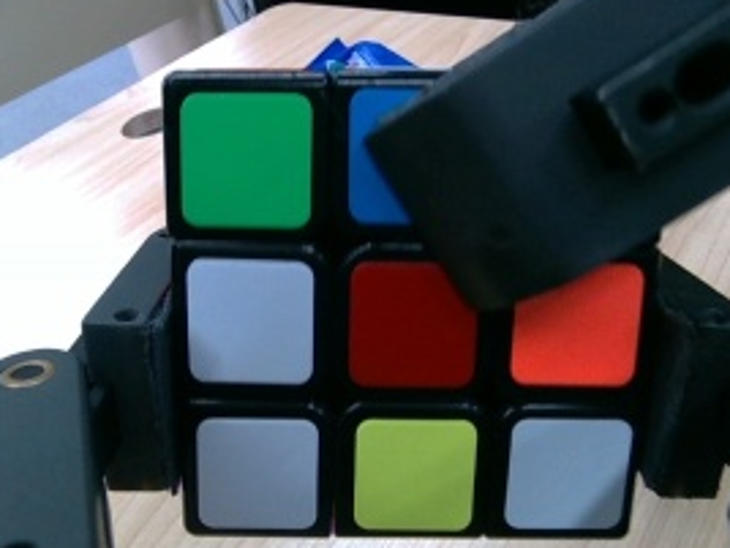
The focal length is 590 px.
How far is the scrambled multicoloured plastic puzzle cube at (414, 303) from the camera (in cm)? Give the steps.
Real size ≈ 6.1 cm
Endpoints: (172, 303), (646, 303)
Size in pixels = 646 − 172 = 474 px
Distance from the camera = focal length × real size / size in pixels = 590 × 6.1 / 474 = 7.6 cm
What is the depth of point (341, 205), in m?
0.074
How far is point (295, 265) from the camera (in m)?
0.075
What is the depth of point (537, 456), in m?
0.078
